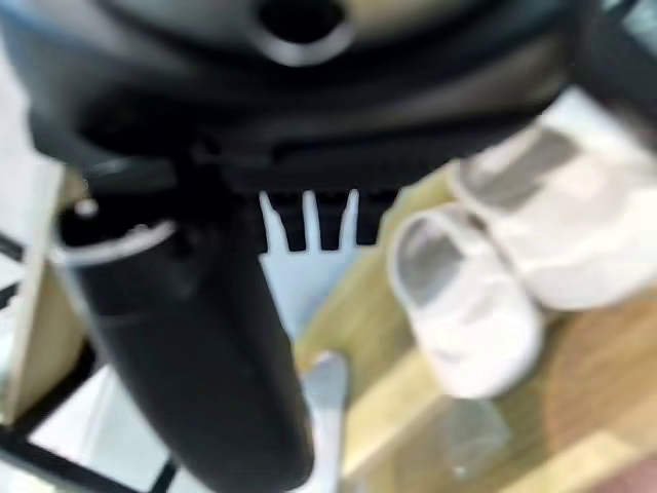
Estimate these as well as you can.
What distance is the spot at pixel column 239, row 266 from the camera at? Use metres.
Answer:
roughly 0.066 metres
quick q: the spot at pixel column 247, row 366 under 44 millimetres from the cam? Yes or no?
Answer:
no
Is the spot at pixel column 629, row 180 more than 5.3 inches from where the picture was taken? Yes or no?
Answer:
yes
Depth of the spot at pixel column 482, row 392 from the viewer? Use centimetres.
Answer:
roughly 22.5 centimetres
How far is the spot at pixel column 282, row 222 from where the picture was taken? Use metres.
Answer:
roughly 0.137 metres
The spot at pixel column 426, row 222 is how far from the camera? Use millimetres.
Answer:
roughly 310 millimetres
